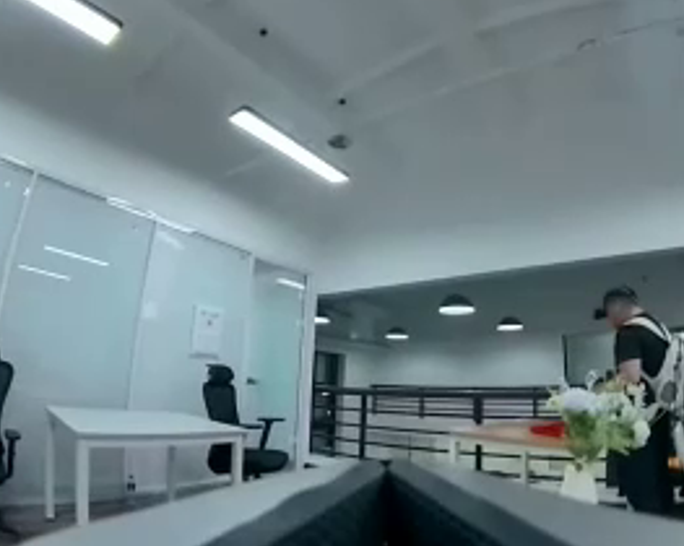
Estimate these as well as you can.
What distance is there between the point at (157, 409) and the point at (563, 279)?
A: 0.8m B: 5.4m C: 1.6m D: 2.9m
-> B
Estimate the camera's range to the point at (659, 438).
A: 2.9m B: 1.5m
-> B
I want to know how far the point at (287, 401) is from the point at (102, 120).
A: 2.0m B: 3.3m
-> B
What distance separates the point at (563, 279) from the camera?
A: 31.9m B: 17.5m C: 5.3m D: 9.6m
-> C
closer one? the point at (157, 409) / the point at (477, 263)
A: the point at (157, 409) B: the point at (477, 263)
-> A
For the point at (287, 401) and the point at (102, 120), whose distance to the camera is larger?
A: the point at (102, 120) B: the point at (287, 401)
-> B
